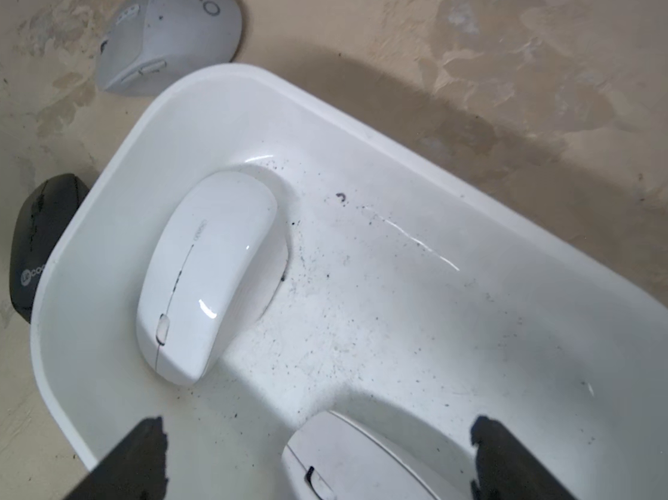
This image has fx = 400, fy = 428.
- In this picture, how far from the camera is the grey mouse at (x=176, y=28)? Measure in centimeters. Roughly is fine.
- Roughly 25 cm from the viewpoint.
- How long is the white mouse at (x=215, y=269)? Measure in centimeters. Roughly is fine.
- 11 cm.
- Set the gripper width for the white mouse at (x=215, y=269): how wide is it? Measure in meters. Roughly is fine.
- About 0.07 m.
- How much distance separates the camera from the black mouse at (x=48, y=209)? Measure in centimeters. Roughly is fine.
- I'd estimate 26 cm.
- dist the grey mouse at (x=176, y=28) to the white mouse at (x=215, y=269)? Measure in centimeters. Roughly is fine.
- Straight line: 14 cm.
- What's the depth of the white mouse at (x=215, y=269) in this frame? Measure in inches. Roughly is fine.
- About 8 in from the camera.
